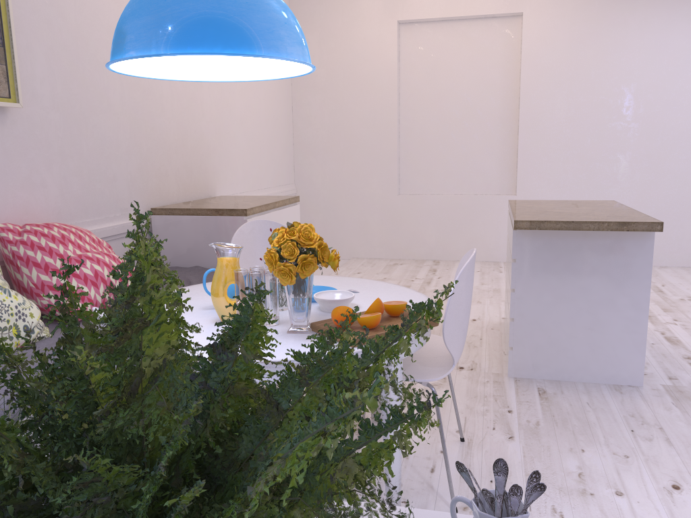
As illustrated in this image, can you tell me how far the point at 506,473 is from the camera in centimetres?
70

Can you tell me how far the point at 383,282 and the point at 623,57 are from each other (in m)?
4.48

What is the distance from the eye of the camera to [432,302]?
501 millimetres

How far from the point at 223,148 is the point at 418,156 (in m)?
2.36

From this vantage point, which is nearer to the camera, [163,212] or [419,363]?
[419,363]

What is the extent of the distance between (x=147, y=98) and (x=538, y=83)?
3860mm

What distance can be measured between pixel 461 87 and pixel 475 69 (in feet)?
0.70

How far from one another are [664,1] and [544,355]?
13.9 feet

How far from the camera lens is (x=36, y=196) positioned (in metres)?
2.89

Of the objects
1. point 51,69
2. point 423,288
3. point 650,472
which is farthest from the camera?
point 423,288

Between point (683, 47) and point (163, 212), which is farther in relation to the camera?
point (683, 47)

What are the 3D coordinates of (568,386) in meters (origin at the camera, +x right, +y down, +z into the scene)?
(1.12, 0.64, 3.01)

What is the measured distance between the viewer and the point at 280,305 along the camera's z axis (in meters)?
2.11

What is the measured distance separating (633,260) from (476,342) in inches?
44.3

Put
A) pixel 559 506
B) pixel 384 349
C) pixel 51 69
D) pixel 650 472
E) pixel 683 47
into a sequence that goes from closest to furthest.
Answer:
pixel 384 349 < pixel 559 506 < pixel 650 472 < pixel 51 69 < pixel 683 47

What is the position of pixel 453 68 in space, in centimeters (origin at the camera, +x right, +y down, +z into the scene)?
(111, -197, 619)

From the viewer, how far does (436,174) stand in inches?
253

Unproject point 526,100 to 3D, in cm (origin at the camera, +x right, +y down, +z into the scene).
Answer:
(180, -158, 595)

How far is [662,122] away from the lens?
570cm

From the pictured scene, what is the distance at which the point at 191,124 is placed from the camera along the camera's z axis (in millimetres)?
4361

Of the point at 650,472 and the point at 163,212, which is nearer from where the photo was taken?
the point at 650,472

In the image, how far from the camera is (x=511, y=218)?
3.48 metres

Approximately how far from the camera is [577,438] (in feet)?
8.11
